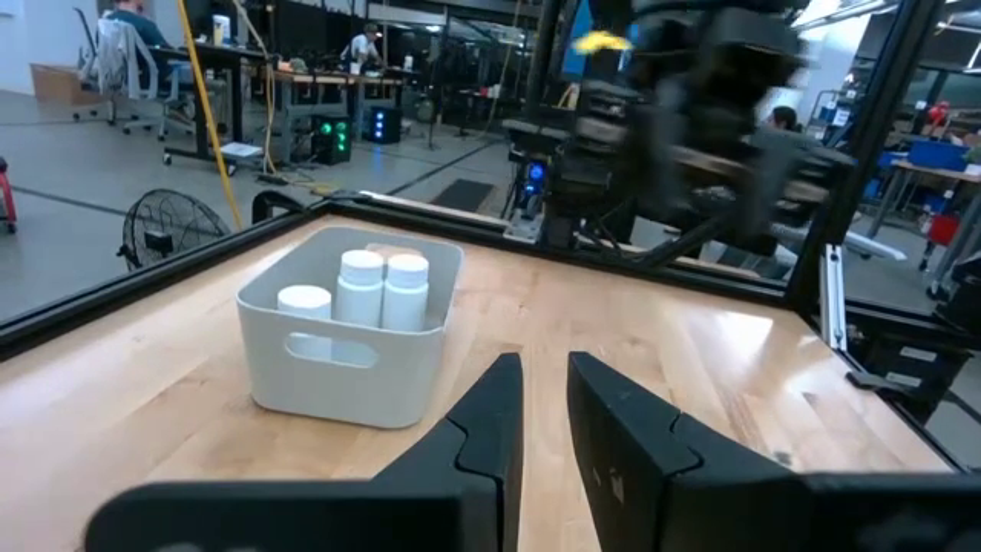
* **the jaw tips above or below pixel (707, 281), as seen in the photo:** below
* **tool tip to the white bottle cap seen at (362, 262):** 34.5cm
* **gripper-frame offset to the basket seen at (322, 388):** left: 12.6cm, down: 12.5cm, forward: 19.0cm
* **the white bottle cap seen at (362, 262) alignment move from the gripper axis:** left: 12.6cm, down: 7.6cm
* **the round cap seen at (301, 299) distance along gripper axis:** 22.1cm
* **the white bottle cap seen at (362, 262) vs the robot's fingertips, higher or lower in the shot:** higher
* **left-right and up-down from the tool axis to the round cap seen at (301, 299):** left: 14.5cm, down: 7.4cm
